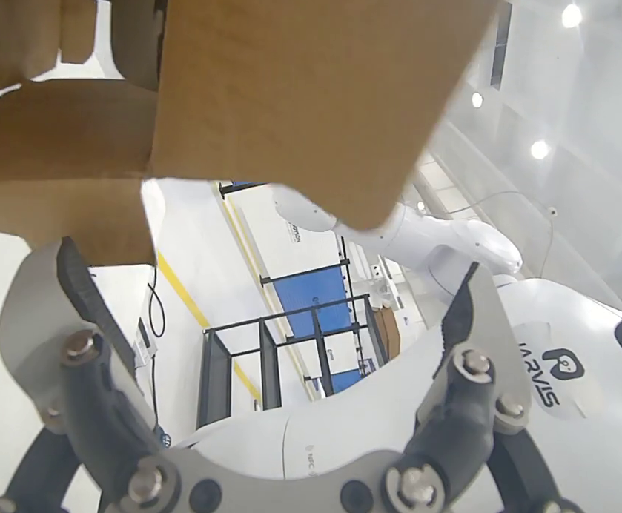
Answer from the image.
Question: Please compute the straight-line distance between point <534, 184> and point <241, 369>. I need it in mm.
Answer: 4037 mm

Question: So how far away from us is point <241, 369> in this picture (mm)?
Answer: 2728 mm

Question: whats closer to the camera point <513, 488> or point <528, 288>
Answer: point <513, 488>

Question: Depth reading at point <497, 416> (mm)?
Answer: 80 mm

Question: Tell me the distance from the viewpoint to point <159, 262>. I need it in mm.
Answer: 1887 mm

Question: What's the z-distance of point <534, 184> from the camera (mm)?
Answer: 4384 mm

Question: what depth is point <600, 454> at
I need it in mm.
Answer: 304 mm

